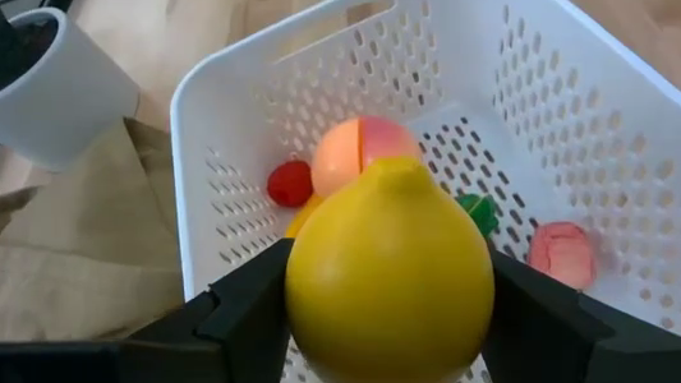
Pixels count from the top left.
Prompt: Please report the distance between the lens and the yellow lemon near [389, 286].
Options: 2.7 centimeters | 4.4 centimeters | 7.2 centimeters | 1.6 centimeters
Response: 7.2 centimeters

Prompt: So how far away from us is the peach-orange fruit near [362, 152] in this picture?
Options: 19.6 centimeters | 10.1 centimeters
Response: 19.6 centimeters

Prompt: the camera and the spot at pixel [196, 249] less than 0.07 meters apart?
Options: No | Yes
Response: No

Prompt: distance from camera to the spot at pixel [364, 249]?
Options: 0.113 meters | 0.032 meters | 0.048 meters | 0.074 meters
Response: 0.074 meters

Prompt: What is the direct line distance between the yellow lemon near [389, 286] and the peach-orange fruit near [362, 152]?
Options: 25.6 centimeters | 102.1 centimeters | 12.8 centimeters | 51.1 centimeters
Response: 12.8 centimeters

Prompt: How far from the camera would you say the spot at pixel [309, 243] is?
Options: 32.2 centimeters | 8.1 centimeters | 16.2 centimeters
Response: 8.1 centimeters

